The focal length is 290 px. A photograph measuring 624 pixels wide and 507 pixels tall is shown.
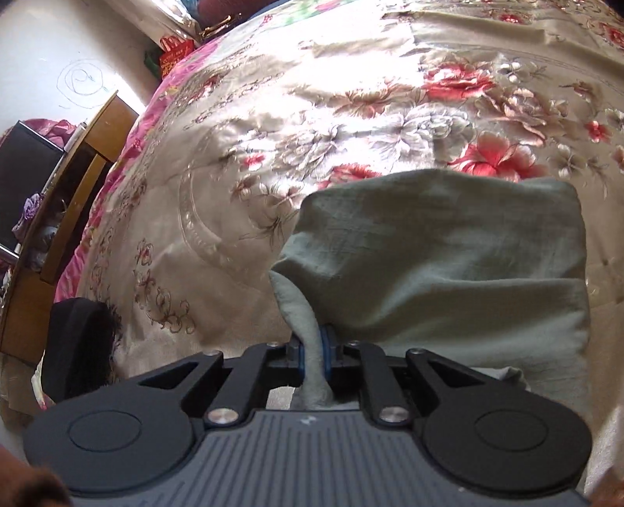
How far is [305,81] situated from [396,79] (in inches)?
6.04

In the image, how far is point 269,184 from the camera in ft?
0.99

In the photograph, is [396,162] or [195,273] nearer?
[396,162]

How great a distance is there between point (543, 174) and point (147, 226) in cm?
51.8

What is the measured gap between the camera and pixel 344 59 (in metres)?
0.38

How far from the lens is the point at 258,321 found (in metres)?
0.25

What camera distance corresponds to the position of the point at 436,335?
147mm

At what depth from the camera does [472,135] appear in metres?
0.23

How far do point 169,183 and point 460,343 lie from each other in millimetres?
458

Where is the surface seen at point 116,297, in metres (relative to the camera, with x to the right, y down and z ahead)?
(-0.314, 0.061, 0.402)

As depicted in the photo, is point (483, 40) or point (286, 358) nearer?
point (286, 358)

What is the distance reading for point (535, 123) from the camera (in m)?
0.20

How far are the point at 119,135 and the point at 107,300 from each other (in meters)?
1.14

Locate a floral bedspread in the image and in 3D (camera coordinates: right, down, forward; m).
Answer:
(312, 117), at (0.006, -0.183, 0.341)

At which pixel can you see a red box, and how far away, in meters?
(173, 54), 1.591 meters

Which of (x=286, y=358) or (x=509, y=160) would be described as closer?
(x=286, y=358)

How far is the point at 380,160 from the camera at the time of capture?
0.26m

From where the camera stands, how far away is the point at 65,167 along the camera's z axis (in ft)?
2.91

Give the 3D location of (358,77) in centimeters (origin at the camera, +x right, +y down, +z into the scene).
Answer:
(7.1, -25.4, 34.2)
